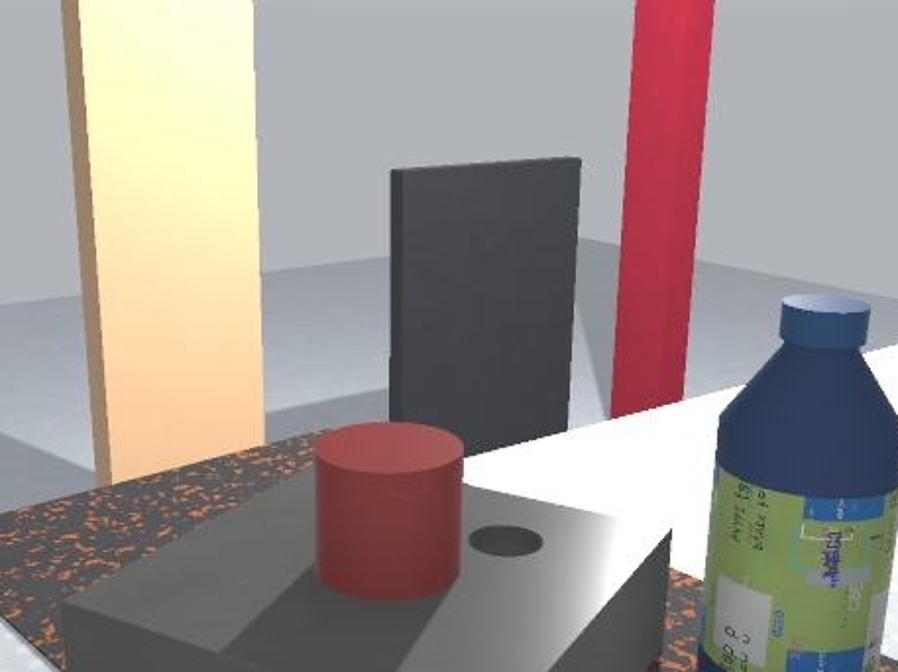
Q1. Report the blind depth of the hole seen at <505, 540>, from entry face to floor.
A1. 8 mm.

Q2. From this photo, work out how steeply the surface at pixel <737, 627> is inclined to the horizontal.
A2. 90 degrees.

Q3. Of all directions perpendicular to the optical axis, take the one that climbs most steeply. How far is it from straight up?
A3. 14 degrees.

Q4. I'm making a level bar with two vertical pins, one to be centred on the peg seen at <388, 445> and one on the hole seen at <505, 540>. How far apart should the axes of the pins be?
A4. 52 mm.

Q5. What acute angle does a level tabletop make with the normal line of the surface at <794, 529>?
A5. 0 degrees.

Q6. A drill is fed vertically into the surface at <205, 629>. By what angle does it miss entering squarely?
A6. 0 degrees.

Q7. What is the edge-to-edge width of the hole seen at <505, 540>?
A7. 30 mm.

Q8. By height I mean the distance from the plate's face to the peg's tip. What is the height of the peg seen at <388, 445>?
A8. 48 mm.

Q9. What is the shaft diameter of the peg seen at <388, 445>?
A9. 54 mm.

